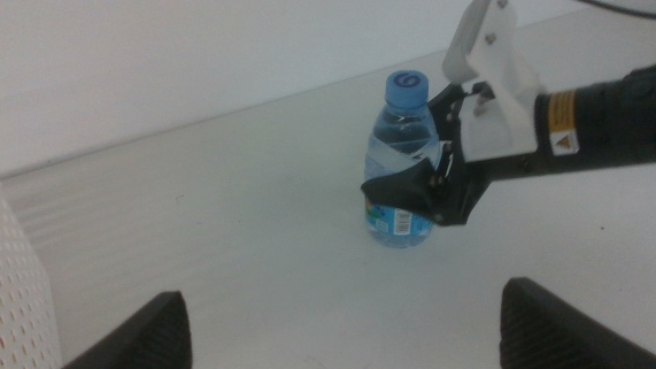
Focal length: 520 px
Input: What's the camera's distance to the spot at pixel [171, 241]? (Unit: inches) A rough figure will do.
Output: approx. 20 in
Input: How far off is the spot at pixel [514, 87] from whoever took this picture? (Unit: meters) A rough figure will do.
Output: approx. 0.33 m
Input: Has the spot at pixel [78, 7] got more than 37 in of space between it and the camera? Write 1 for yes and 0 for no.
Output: 0
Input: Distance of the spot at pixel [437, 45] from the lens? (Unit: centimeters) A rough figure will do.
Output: approx. 70 cm
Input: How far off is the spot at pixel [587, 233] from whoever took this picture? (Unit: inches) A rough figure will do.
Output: approx. 19 in
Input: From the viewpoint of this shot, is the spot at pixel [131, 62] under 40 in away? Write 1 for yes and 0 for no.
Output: 1
